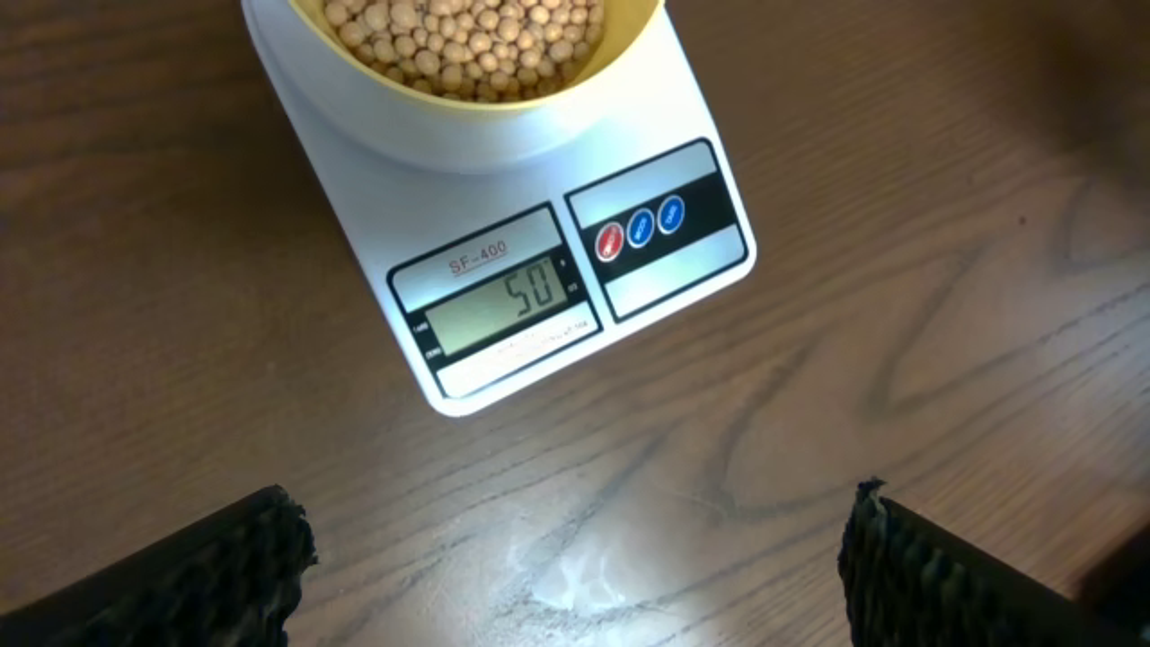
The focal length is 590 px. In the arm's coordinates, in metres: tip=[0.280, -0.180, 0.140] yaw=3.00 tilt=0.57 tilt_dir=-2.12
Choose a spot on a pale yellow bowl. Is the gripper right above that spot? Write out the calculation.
Pale yellow bowl: at (471, 65)
Going straight down, the gripper lands at: (487, 427)
Gap right in the image ≈ -0.013 m
Gap up in the image ≈ 0.121 m
Image right, in the arm's axes = (cos(yaw), sin(yaw)) = (cos(3.00), sin(3.00)) = (-0.990, 0.141)
Image up, in the arm's axes = (-sin(yaw), cos(yaw)) = (-0.141, -0.990)
Move = gap right * image right + gap up * image up = -0.013 * (-0.990, 0.141) + 0.121 * (-0.141, -0.990) = (-0.004, -0.122) m
Goal = tip + move = (0.280, -0.180) + (-0.004, -0.122) = (0.276, -0.302) m
Length of the move = sqrt((-0.004)^2 + (-0.122)^2) = 0.122 m
Lined up (within 0.02 m)? 0.122 >= 0.02, so no
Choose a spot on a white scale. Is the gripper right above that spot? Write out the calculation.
White scale: at (538, 270)
Going straight down, the gripper lands at: (487, 427)
Gap right in the image ≈ 0.016 m
Gap up in the image ≈ 0.062 m
Image right, in the arm's axes = (cos(yaw), sin(yaw)) = (cos(3.00), sin(3.00)) = (-0.990, 0.141)
Image up, in the arm's axes = (-sin(yaw), cos(yaw)) = (-0.141, -0.990)
Move = gap right * image right + gap up * image up = 0.016 * (-0.990, 0.141) + 0.062 * (-0.141, -0.990) = (-0.025, -0.059) m
Goal = tip + move = (0.280, -0.180) + (-0.025, -0.059) = (0.255, -0.239) m
Length of the move = sqrt((-0.025)^2 + (-0.059)^2) = 0.064 m
Lined up (within 0.02 m)? 0.064 >= 0.02, so no
